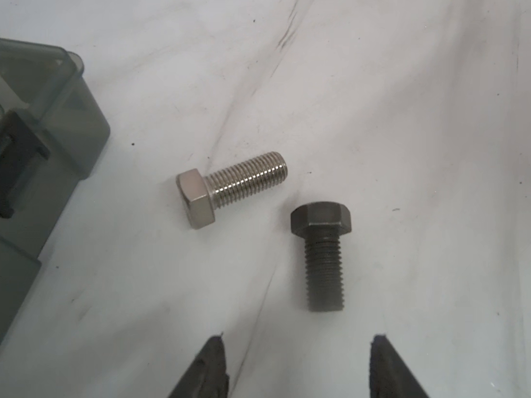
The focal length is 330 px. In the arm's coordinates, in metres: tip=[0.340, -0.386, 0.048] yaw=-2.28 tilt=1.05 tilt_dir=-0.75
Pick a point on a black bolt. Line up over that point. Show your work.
Black bolt: at (320, 220)
Spot straight below the gripper: (290, 369)
Gap right in the picture ≈ 0.011 m
Gap up in the picture ≈ 0.048 m
Picture right, in the arm's axes = (cos(yaw), sin(yaw)) = (cos(-2.28), sin(-2.28)) = (-0.651, -0.759)
Picture up, in the arm's axes = (-sin(yaw), cos(yaw)) = (0.759, -0.651)
Move = gap right × picture right + gap up × picture up = 0.011 × (-0.651, -0.759) + 0.048 × (0.759, -0.651) = (0.029, -0.040) m
Goal = tip + move = (0.340, -0.386) + (0.029, -0.040) = (0.369, -0.426) m
Length of the move = √(0.029² + (-0.040)²) = 0.049 m
Lined up already (within 0.02 m)? 0.049 ≥ 0.02, so no
